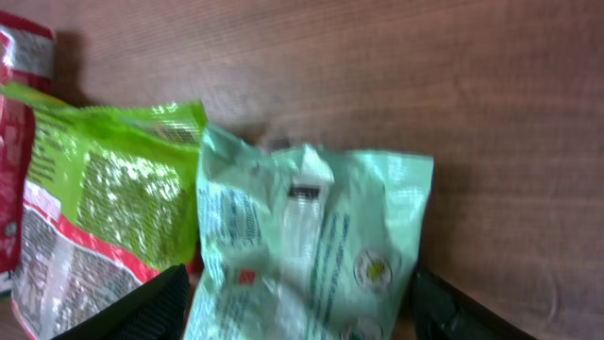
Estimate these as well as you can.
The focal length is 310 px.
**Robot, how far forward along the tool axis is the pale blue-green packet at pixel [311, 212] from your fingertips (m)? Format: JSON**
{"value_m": 0.009}

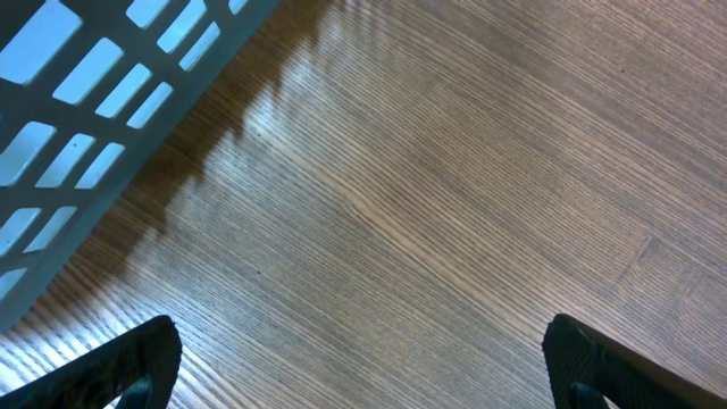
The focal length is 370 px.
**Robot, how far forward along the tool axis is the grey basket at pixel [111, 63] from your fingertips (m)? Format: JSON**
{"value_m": 0.077}

